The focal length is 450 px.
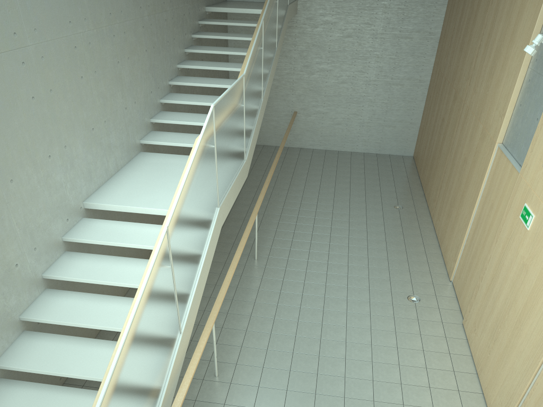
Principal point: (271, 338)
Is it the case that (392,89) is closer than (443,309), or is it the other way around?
(443,309)

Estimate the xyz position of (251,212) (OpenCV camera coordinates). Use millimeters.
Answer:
(-391, -2413, 8621)

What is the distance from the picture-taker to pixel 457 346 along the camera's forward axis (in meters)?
5.75

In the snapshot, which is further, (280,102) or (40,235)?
(280,102)

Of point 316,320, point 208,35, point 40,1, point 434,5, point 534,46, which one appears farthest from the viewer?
point 434,5

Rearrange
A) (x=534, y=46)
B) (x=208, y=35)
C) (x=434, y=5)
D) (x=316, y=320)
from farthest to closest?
(x=434, y=5)
(x=208, y=35)
(x=316, y=320)
(x=534, y=46)

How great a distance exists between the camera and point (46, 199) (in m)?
4.38

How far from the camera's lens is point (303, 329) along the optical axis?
5.92 metres

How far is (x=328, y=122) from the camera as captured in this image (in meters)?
11.2

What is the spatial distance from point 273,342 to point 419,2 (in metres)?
8.60

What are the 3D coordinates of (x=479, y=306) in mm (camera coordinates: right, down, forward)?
(2560, -391, 5555)

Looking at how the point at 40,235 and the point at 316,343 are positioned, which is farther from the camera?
the point at 316,343

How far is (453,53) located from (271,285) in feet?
19.3

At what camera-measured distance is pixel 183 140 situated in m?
6.38

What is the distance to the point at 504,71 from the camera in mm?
5625

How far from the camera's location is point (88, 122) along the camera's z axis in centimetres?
497

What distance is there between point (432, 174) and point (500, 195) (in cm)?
393

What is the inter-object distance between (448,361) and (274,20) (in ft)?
19.4

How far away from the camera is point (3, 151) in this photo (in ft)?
12.3

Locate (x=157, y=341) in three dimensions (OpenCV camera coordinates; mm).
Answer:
(-871, 21, 3434)

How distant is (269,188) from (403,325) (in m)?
4.95

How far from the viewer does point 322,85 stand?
10679 mm

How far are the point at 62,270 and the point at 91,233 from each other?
54 cm
